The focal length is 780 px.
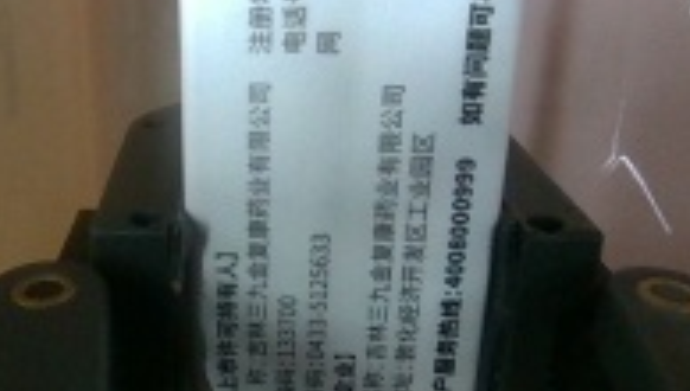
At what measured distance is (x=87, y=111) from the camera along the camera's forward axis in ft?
0.525

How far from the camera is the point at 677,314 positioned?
7.5 cm

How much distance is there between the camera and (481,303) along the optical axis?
83 mm

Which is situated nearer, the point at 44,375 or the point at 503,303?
the point at 44,375

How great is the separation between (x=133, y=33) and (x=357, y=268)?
0.098 metres

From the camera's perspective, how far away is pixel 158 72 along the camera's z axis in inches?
6.31

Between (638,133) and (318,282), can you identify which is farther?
(638,133)

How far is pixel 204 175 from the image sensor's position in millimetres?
75

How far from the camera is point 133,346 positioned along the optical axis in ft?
0.257

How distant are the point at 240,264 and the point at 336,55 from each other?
24mm

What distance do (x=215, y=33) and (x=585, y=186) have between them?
12.0 centimetres

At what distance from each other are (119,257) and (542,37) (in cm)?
11.1

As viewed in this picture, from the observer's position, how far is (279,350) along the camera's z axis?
83mm

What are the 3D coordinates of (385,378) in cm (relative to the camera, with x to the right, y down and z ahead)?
(0.4, 1.9, 8.5)

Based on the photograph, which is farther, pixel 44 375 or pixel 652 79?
pixel 652 79

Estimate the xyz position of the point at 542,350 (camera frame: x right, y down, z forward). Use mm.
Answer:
(20, 16, 84)

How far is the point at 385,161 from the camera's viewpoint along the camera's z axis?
0.076m

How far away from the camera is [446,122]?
75 millimetres

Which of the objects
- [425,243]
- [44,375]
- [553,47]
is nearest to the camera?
[44,375]

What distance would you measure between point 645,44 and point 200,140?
114 millimetres

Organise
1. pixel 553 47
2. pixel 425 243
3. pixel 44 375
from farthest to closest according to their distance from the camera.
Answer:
1. pixel 553 47
2. pixel 425 243
3. pixel 44 375

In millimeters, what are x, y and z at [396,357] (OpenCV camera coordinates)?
(5, 17, 84)
